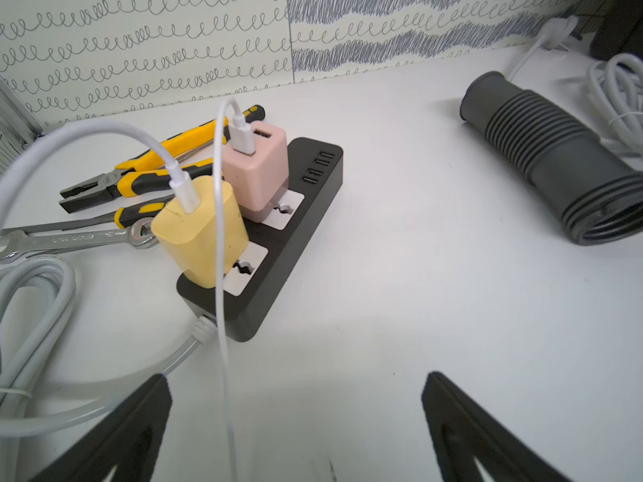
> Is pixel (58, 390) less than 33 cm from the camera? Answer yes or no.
Yes
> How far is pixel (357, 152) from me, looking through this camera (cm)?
27.2 cm
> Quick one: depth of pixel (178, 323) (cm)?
17.1 cm
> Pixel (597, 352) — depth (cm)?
16.3 cm
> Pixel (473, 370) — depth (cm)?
15.7 cm
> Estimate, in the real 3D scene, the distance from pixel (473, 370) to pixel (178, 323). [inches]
7.0 in
